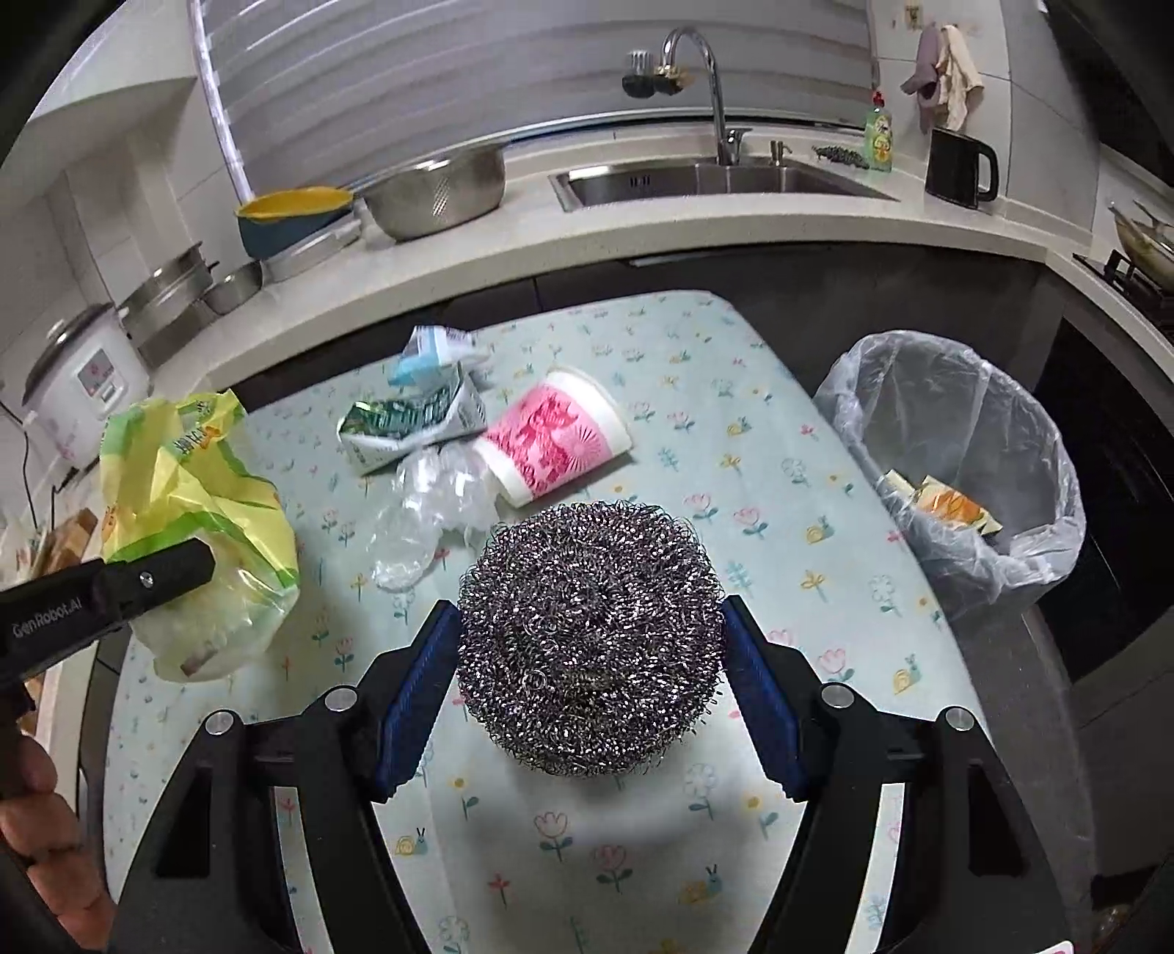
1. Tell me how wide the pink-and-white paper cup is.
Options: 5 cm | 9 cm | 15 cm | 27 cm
9 cm
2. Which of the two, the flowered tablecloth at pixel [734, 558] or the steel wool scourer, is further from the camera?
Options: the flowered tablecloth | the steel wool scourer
the flowered tablecloth
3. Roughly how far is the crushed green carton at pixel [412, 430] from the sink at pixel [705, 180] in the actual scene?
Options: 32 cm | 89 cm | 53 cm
89 cm
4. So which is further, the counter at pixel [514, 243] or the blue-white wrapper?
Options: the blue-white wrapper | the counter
the counter
